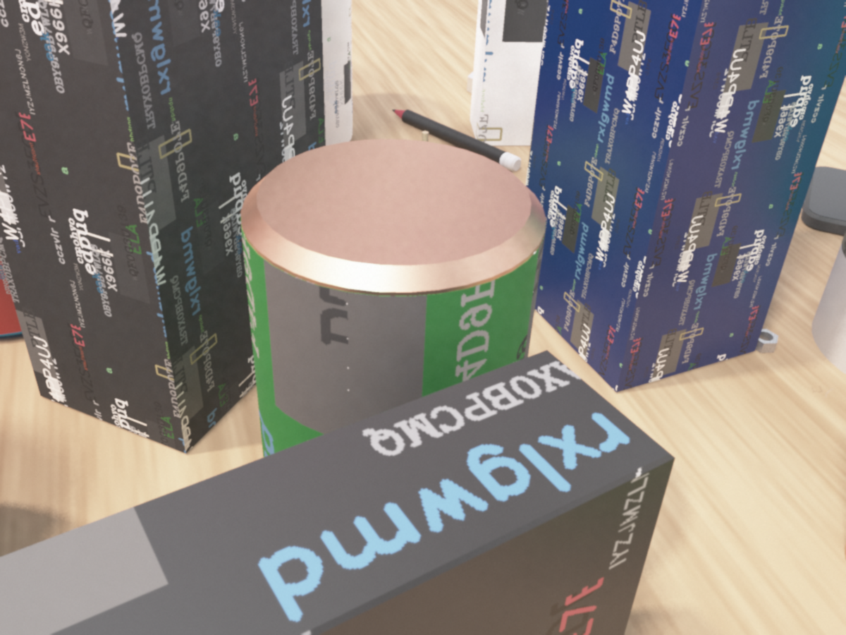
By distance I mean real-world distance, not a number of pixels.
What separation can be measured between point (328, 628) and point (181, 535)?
2.9 cm

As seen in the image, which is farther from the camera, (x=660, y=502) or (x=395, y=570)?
(x=660, y=502)

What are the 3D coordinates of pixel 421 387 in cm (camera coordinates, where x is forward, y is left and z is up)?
(19.3, 0.0, -1.6)

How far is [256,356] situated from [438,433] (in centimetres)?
7.3

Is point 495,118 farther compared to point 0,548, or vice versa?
point 495,118

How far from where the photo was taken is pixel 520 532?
0.459 ft

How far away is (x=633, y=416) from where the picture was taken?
0.309 metres

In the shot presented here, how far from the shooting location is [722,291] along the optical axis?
0.313 meters

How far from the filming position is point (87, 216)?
0.243 m

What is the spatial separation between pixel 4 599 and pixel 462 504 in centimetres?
7.1

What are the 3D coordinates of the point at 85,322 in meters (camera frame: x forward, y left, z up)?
(0.270, 0.107, -0.001)

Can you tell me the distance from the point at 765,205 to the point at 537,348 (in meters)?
0.100

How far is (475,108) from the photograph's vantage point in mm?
507

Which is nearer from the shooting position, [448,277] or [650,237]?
[448,277]

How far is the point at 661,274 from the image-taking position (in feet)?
0.961

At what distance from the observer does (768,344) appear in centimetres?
34.1

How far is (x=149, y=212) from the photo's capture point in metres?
0.233

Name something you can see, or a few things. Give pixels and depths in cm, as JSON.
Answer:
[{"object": "nut", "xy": [766, 341], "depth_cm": 34.1}]
